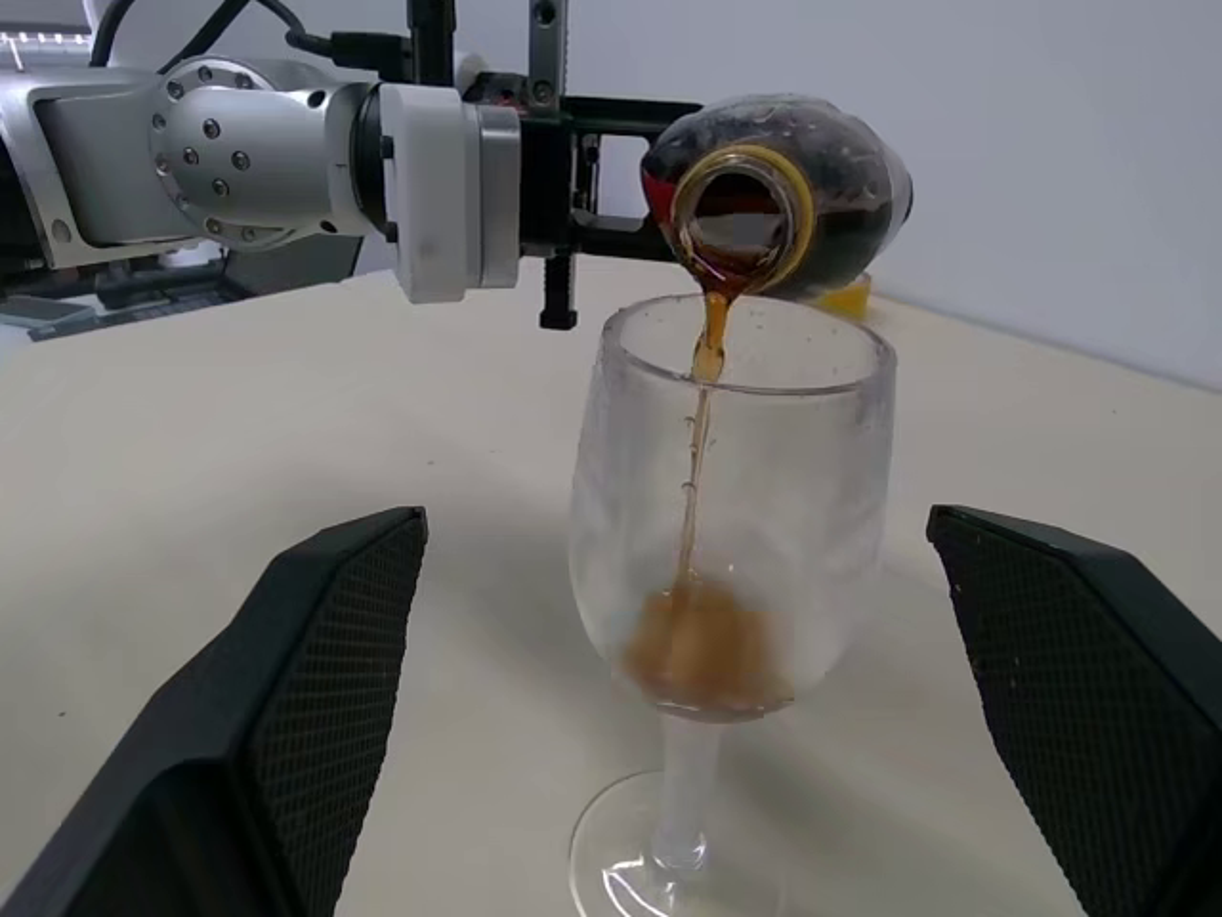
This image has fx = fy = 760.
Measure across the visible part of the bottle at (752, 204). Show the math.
Real span ≈ 5.9 cm
Opposite edges: (663, 234), (896, 156)
Apparent span = √((896 - 663)² + (234 - 156)²) = 246 px
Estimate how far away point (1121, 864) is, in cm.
6.6
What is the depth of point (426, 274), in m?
0.207
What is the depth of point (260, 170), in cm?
23.5
